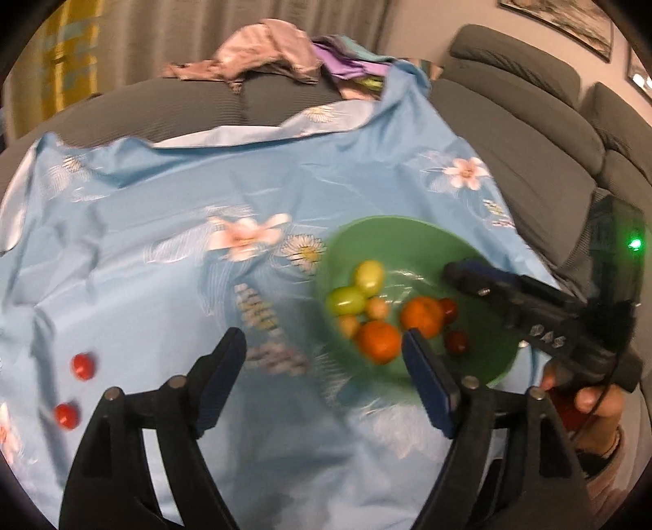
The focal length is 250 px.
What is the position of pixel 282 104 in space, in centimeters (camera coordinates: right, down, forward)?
(-10.7, -38.2, 49.1)

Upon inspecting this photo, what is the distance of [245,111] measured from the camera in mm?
471

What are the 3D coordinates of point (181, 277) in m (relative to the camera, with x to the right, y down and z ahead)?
(-0.165, 0.012, 0.247)

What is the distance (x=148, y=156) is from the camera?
0.36m

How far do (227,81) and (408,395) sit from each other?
64.1cm

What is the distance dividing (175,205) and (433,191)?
0.54m

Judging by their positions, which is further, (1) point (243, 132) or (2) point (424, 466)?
(1) point (243, 132)

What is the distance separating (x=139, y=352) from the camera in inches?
7.28

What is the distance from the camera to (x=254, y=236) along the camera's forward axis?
286 mm

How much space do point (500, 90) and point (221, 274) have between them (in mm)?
992

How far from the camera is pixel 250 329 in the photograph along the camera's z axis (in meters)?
0.20

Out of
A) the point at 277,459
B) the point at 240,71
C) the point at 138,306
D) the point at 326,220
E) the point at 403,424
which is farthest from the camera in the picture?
the point at 240,71

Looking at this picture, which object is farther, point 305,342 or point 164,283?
point 164,283

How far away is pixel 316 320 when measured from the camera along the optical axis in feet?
0.82

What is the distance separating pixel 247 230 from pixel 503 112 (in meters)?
0.86

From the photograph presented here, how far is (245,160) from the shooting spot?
45.8 centimetres

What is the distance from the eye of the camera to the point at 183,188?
0.37 metres

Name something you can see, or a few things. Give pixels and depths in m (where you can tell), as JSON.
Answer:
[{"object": "grey sofa", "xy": [529, 142]}, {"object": "green bowl", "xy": [407, 236], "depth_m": 0.284}]
